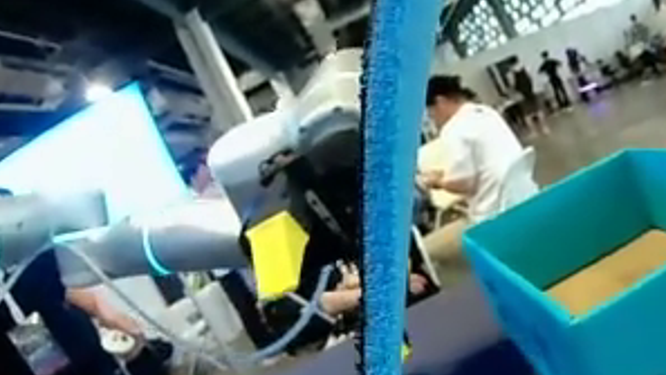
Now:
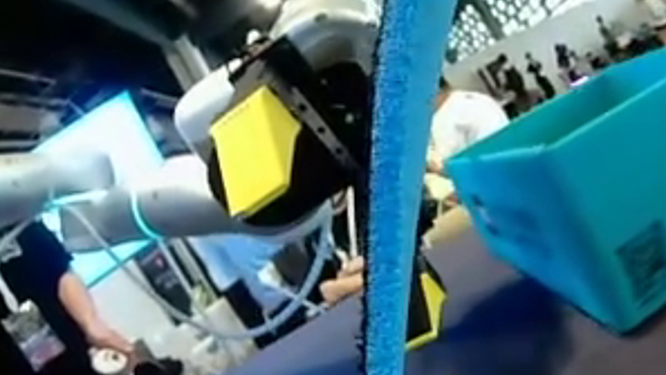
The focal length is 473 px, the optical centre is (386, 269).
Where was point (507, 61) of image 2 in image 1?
[518, 62]
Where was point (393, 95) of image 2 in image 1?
moved
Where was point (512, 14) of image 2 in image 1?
[525, 12]
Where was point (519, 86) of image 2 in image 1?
[527, 88]
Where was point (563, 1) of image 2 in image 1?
[578, 4]
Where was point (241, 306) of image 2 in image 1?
[235, 296]
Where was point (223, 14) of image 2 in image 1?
out of view
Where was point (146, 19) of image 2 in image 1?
out of view
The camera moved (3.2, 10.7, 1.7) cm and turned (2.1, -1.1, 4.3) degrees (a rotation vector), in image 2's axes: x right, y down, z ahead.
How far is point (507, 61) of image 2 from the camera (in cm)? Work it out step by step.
Match in image 1: (518, 62)
Lens distortion: too large to triangulate
Estimated depth ≈ 701.4 cm
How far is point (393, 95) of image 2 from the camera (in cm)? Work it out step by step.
Match in image 1: it moved, so can't triangulate
Estimated depth ≈ 5.9 cm
